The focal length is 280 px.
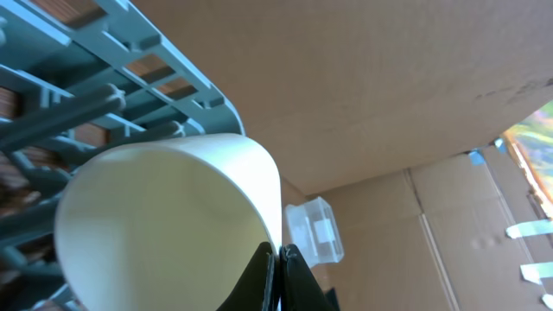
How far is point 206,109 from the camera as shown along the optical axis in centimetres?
26.7

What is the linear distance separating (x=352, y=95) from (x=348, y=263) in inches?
37.02

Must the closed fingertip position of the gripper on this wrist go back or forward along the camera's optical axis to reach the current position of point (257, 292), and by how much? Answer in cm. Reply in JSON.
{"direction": "back", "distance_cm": 3.4}

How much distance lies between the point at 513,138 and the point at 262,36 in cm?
131.1

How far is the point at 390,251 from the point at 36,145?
4.131 ft

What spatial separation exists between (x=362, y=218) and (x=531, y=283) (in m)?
0.627

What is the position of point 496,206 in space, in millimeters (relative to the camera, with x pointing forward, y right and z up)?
(1116, 881, -203)

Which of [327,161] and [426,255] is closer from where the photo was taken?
[327,161]

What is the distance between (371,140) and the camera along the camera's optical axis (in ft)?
2.476

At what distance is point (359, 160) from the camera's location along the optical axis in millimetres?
916

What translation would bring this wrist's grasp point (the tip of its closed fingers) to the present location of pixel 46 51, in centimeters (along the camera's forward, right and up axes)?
(6.6, -13.3, 9.5)

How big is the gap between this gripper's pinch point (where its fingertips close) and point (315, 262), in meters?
0.727

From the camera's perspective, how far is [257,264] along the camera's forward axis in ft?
0.247

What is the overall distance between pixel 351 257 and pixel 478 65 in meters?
0.960

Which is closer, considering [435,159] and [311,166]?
[311,166]

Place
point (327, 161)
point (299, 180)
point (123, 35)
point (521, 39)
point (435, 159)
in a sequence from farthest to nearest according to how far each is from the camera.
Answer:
1. point (435, 159)
2. point (299, 180)
3. point (327, 161)
4. point (521, 39)
5. point (123, 35)

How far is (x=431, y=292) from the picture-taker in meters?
1.099

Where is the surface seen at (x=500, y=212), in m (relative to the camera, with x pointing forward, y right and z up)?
(1.106, 0.890, -0.225)

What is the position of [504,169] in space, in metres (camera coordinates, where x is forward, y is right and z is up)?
(1.145, 0.936, -0.055)

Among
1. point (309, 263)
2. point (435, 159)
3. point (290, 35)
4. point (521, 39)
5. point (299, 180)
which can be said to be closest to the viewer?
point (290, 35)

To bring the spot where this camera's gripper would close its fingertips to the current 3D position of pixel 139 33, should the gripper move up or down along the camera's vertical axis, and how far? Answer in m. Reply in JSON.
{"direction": "up", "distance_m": 0.111}

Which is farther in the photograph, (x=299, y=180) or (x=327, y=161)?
(x=299, y=180)

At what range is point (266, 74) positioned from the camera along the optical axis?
1.339ft

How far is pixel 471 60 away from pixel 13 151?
58.5 cm

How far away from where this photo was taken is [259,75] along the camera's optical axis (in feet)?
1.336

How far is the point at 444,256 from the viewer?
3.678ft

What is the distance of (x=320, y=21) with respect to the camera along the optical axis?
0.332 metres
